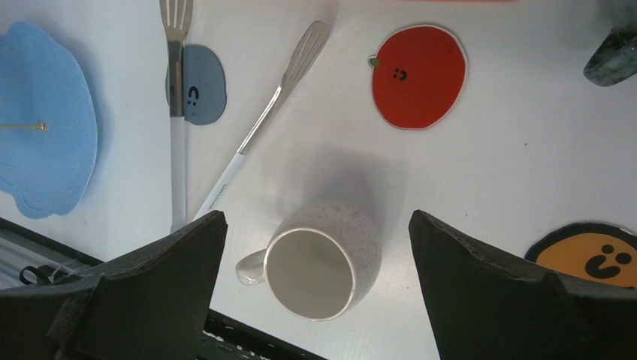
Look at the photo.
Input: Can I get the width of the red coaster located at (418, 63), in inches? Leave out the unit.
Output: 3.1
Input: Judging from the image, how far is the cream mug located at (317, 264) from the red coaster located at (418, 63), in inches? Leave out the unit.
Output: 8.2
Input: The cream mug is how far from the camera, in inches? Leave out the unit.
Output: 12.7
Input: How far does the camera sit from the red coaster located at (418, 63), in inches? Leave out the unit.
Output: 10.9
